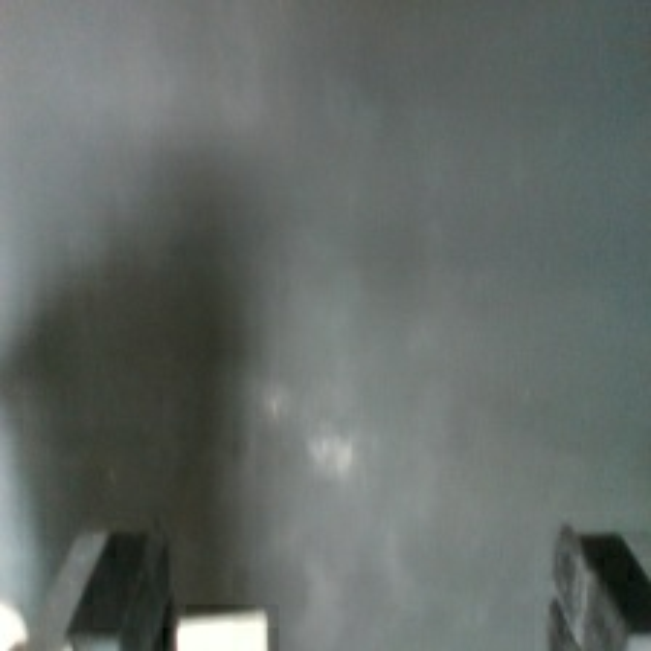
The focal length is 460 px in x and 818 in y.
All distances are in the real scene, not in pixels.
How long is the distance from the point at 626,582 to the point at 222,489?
11.6cm

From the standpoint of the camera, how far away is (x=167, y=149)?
125mm

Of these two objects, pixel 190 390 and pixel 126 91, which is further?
pixel 190 390

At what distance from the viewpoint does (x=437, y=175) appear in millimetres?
135

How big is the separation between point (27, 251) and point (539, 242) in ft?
0.492

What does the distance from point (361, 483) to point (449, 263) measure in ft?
0.172

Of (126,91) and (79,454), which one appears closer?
(126,91)

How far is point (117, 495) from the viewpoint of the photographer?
150 mm

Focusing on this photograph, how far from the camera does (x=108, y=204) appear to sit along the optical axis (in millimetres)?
127

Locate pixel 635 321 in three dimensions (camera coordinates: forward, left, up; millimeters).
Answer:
(156, -103, 0)

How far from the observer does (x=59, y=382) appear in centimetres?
13.8

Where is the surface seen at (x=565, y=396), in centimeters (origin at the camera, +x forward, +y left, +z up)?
(16.0, -8.2, -1.5)

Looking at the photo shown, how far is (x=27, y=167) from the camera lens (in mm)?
122

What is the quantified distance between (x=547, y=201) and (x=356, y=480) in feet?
0.262

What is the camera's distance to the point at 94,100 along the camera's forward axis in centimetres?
12.0

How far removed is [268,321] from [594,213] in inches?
4.06

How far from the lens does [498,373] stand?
0.508 feet

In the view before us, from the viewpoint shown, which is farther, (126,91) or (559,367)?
(559,367)

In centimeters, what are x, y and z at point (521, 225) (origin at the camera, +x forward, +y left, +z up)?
(14.2, -5.9, 1.7)

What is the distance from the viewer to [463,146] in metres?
0.134

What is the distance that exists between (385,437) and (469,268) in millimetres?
42
